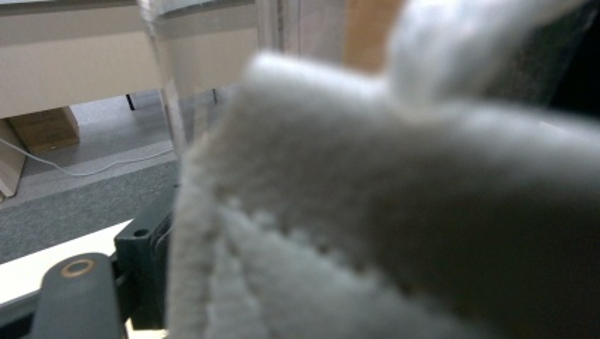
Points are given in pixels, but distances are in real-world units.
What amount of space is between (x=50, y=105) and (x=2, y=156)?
1.081ft

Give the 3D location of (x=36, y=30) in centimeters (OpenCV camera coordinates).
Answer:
(-90.1, -47.7, 104.2)

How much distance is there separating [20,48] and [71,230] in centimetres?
65.8

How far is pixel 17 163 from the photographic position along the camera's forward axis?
53.42 inches

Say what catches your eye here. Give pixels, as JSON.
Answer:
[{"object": "container", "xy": [396, 212]}]

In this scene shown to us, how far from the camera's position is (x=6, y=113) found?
1.149 meters

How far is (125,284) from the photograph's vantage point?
69mm

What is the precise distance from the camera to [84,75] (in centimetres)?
117.6

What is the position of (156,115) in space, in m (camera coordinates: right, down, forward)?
(-0.853, -0.325, 1.815)

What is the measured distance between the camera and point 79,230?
111.2cm

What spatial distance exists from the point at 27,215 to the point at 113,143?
51.2cm

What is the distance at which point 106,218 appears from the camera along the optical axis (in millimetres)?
1160

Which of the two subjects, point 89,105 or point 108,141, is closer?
point 108,141

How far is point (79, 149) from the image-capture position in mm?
1531

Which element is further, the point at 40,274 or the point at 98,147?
the point at 98,147

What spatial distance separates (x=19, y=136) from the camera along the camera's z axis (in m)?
1.439

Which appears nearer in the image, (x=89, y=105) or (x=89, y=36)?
(x=89, y=36)

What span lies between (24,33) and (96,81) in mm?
241
